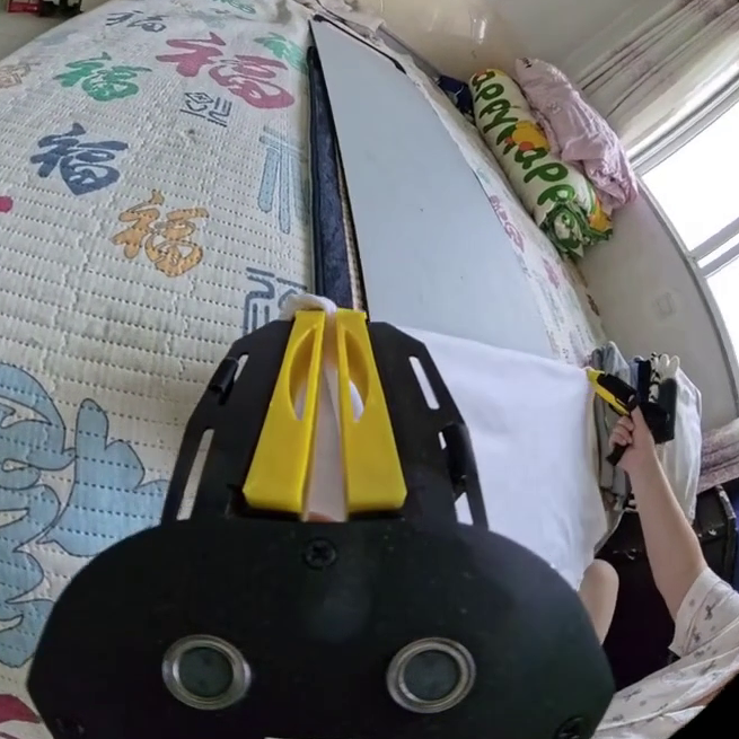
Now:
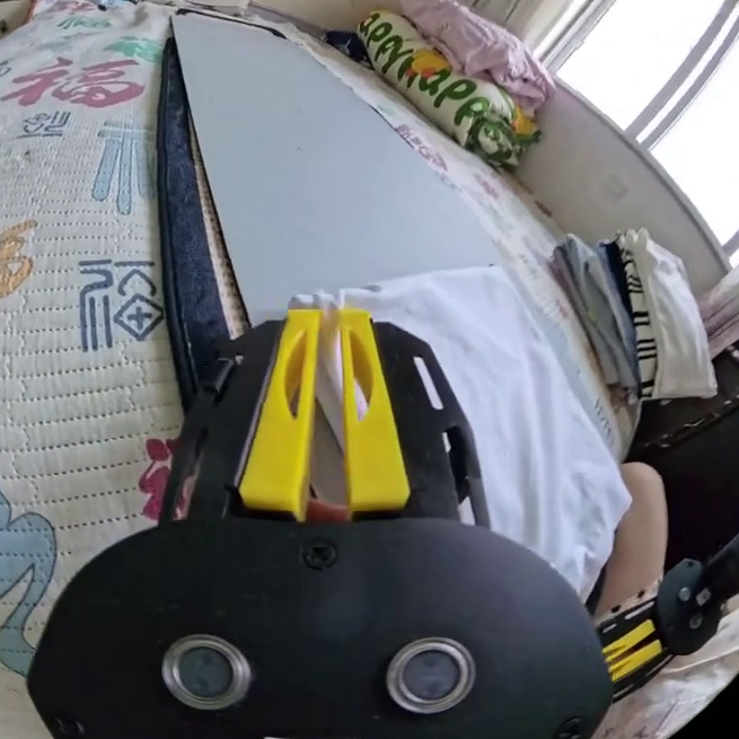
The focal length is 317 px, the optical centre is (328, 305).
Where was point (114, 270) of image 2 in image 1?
[276, 284]
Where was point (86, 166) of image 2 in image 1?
[250, 170]
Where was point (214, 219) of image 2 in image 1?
[356, 263]
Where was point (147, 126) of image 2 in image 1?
[299, 145]
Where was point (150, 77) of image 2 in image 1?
[298, 88]
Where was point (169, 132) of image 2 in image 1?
[322, 159]
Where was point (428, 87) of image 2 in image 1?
[522, 160]
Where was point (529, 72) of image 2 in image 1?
[618, 173]
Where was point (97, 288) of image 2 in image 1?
[260, 296]
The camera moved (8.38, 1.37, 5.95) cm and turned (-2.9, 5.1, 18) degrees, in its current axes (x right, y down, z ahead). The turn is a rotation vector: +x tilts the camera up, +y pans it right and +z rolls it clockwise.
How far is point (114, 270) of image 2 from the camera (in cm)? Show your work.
Match in image 1: (276, 284)
Lens distortion: too large to triangulate
Depth: about 20.0 cm
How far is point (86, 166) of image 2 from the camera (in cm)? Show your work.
Match in image 1: (250, 170)
Lens distortion: too large to triangulate
Depth: about 23.8 cm
